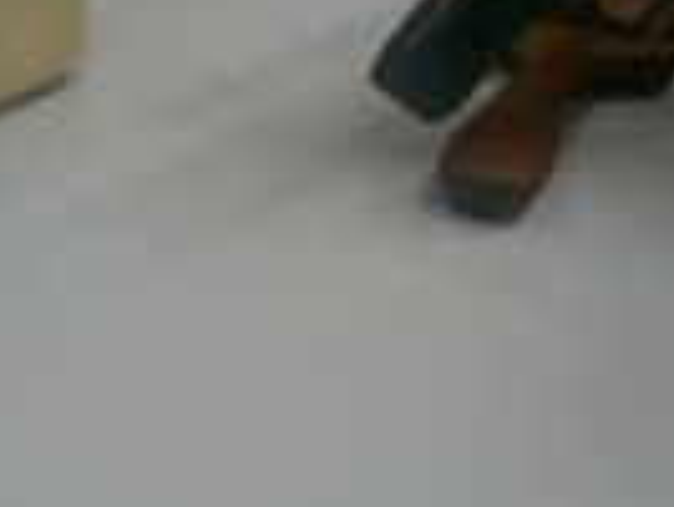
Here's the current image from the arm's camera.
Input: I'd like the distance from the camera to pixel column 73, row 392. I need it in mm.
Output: Close to 239 mm.
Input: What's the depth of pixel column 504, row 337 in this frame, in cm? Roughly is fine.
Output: Close to 28 cm.
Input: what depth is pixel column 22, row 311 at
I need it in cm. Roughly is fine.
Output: Estimated at 26 cm.
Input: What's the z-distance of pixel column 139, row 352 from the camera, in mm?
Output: Roughly 253 mm from the viewpoint.
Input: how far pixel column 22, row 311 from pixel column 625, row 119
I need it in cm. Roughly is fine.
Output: They're about 22 cm apart.
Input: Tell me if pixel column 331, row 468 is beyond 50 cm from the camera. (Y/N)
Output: N
